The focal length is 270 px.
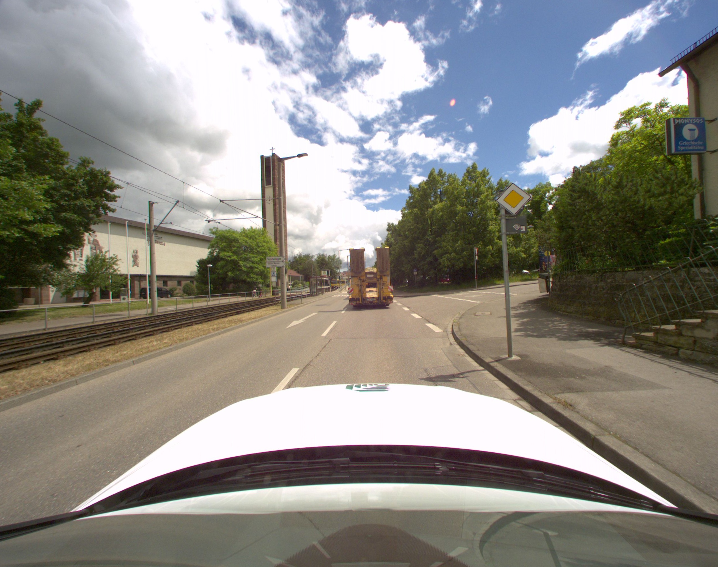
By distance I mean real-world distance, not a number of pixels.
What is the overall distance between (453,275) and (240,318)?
2498cm

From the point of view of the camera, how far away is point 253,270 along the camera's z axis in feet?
131

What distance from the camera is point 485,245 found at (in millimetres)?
27133

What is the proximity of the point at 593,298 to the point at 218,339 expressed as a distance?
1076cm

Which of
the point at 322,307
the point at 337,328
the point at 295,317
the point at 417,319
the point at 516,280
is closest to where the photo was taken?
the point at 337,328

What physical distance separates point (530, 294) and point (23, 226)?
24.5 meters

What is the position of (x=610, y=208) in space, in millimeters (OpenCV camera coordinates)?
(5938, -1760, 6472)

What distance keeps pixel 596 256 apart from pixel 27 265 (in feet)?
98.3

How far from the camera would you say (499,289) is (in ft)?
67.4

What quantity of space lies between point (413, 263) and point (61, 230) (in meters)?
28.7

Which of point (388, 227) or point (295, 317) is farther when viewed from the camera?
point (388, 227)

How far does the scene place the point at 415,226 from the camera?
108 ft

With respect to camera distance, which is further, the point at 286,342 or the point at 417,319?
the point at 417,319

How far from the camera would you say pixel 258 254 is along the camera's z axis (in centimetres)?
4202

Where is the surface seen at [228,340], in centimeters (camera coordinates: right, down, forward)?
(-377, 161, 747)

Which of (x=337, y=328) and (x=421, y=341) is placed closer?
(x=421, y=341)

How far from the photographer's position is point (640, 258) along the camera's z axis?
269 inches

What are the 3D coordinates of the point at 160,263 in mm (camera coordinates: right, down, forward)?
(-43733, -3912, 57726)

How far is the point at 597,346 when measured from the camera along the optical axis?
5.06 metres

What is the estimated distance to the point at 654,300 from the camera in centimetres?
610

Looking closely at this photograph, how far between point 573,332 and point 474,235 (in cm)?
2344

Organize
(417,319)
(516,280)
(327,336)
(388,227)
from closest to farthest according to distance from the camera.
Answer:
(327,336) → (417,319) → (516,280) → (388,227)

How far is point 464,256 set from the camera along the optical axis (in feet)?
86.8
